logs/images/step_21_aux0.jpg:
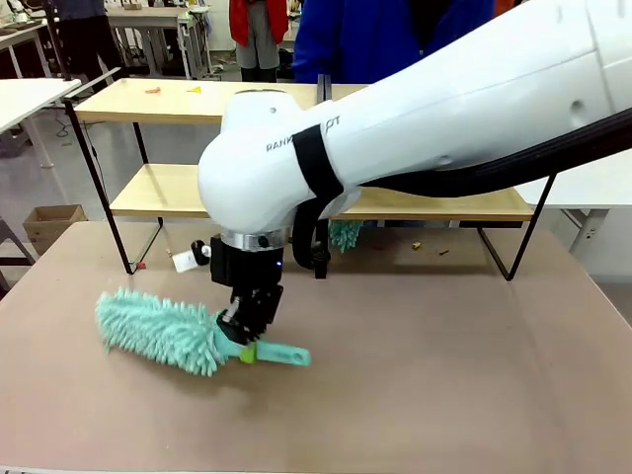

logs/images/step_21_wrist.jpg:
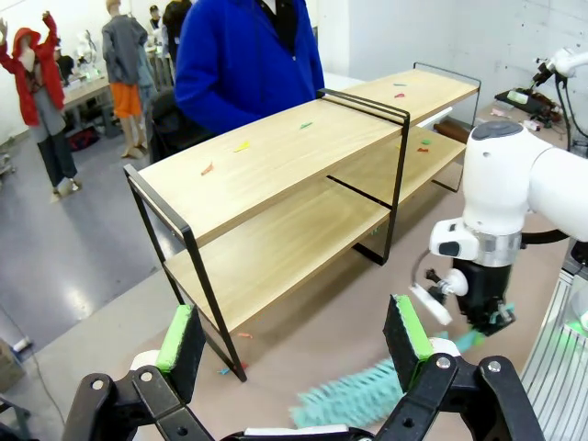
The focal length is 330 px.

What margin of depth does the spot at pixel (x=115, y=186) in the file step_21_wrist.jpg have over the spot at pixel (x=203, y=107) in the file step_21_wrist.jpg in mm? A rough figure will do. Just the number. 1960
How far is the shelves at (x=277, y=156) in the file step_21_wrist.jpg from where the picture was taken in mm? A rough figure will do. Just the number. 459
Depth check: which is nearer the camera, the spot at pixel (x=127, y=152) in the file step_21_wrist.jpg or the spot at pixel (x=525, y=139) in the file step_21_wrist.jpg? spot at pixel (x=525, y=139) in the file step_21_wrist.jpg
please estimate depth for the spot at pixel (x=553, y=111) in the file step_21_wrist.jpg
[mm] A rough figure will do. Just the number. 1778
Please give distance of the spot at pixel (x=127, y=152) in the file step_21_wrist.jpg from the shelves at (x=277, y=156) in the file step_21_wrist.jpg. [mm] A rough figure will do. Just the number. 3223
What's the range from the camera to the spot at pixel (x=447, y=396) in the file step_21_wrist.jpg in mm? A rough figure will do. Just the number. 88
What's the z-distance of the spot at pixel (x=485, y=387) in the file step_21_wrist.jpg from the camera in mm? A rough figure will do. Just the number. 81
